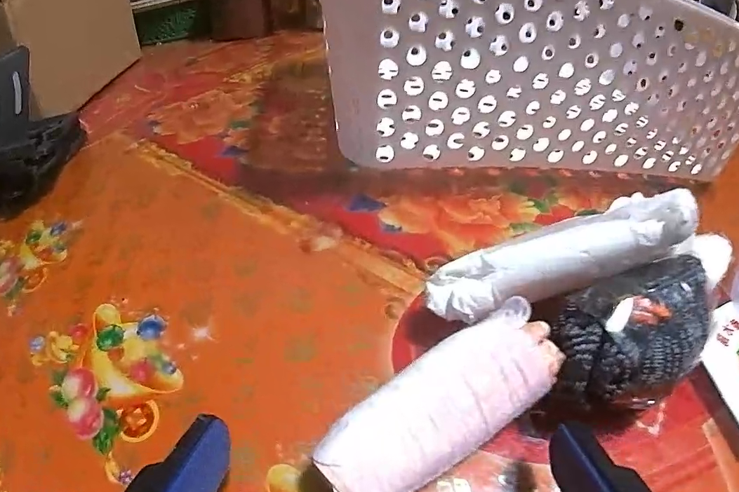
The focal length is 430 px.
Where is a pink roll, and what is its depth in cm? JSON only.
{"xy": [492, 369], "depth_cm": 11.2}
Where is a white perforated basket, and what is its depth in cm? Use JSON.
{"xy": [476, 56], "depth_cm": 16.2}
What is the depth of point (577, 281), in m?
0.128
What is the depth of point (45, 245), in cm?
19.0
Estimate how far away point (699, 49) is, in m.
0.150
